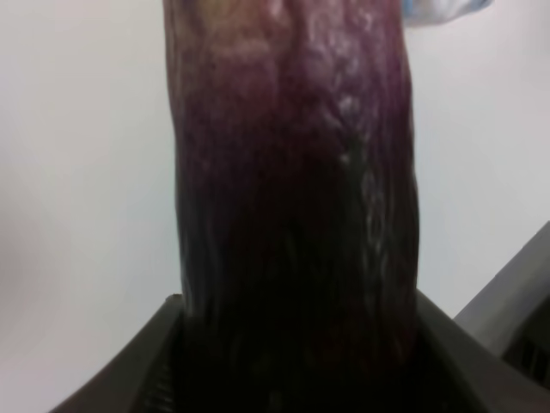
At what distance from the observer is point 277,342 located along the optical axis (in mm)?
78

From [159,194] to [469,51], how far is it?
199 millimetres

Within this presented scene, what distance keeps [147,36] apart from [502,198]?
23.8cm

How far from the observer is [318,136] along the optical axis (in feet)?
0.24

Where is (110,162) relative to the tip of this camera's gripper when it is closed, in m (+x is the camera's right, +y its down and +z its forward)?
(-0.094, -0.052, 0.165)

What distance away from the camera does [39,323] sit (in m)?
0.30

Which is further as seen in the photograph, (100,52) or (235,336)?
(100,52)

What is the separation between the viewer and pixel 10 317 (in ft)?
0.97

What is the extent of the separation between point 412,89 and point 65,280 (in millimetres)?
225

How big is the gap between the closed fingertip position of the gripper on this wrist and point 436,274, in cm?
24.7

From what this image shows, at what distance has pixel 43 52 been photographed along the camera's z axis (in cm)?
26.5

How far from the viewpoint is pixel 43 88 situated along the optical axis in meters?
0.27

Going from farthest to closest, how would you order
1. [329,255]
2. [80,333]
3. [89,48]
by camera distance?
[80,333] > [89,48] > [329,255]

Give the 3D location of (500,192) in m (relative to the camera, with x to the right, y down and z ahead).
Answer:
(0.143, -0.010, 0.339)

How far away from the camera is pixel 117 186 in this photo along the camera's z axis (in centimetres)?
28.9

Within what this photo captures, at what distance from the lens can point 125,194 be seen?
0.955ft

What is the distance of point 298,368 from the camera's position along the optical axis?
79 mm

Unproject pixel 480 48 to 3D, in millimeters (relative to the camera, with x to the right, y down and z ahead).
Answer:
(120, -94, 312)

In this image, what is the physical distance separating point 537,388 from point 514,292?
1.633 ft

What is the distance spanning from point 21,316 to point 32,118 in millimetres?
111

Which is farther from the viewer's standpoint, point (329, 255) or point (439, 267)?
point (439, 267)

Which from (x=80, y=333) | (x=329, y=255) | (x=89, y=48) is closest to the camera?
(x=329, y=255)

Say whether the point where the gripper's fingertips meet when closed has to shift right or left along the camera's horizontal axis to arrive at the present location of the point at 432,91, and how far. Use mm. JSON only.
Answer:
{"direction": "right", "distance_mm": 88}

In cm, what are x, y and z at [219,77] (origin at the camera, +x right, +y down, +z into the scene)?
(-0.8, -1.8, 7.3)

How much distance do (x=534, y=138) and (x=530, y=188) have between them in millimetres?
32

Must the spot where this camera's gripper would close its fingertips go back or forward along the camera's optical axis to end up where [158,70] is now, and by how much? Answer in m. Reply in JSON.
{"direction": "forward", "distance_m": 0.158}

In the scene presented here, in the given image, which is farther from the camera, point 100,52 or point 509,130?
point 509,130
